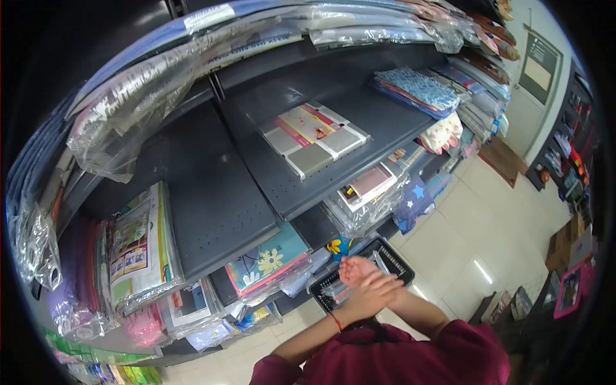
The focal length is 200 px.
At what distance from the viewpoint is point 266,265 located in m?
0.601

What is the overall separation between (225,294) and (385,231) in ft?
3.881

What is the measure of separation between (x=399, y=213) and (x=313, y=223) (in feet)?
1.849

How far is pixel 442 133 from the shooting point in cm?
83.8

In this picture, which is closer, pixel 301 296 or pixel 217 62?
pixel 217 62

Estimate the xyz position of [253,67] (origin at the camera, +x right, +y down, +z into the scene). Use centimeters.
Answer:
(-6.6, -15.5, 20.8)

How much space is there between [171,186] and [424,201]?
1.254m

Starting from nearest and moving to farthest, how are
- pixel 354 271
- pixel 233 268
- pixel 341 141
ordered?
pixel 354 271 < pixel 341 141 < pixel 233 268

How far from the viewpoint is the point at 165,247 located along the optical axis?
0.371 meters

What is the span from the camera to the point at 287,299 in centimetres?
113.6

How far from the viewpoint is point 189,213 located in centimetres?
50.5

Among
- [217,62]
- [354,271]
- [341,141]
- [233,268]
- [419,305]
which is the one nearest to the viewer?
[217,62]

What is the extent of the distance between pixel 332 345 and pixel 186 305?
0.578m

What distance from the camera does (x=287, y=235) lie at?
0.658 m

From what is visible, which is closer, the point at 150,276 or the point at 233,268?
the point at 150,276

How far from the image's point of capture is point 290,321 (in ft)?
3.560

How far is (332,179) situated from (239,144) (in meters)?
0.336

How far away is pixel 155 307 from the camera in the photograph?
20.20 inches

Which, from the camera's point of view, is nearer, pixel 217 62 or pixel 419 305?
pixel 217 62

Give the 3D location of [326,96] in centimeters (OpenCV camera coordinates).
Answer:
(10.0, -43.6, 85.4)

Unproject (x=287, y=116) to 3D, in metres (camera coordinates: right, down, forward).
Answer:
(-0.062, -0.246, 0.631)

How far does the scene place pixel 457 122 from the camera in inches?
34.19

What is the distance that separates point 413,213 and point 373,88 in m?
0.687
